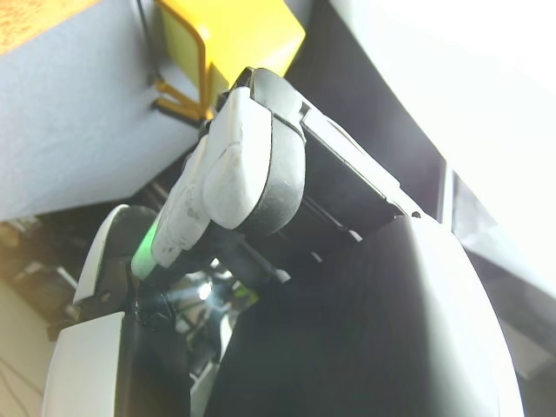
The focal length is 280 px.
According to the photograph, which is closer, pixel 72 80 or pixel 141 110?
pixel 72 80

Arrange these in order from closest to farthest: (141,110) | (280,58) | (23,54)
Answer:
(23,54) < (280,58) < (141,110)

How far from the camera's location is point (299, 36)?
0.288 m

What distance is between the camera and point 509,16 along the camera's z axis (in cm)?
30.3

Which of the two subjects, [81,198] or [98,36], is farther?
[81,198]

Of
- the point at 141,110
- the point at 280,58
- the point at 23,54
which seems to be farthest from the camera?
the point at 141,110

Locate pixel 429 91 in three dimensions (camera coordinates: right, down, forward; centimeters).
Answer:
(19.5, -19.3, 42.1)

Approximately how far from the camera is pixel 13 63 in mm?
207

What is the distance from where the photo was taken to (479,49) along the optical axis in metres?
0.343

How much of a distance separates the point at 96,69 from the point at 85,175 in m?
0.258

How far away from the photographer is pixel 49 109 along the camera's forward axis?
27.7cm

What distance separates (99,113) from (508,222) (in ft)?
1.958

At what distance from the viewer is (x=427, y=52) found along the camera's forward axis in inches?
15.40

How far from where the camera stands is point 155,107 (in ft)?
1.414

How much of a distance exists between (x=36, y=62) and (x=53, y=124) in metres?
0.100

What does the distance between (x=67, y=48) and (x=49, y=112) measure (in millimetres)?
85

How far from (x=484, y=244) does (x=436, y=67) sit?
0.354 m

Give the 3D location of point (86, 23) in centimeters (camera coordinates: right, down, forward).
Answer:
(-16.9, -15.9, 22.3)

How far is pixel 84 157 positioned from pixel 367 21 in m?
0.467

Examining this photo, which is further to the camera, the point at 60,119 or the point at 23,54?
the point at 60,119

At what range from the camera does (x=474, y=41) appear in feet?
1.120

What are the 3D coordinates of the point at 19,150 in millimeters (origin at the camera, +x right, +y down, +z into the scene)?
(-296, -76, 296)

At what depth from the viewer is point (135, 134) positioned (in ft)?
1.532
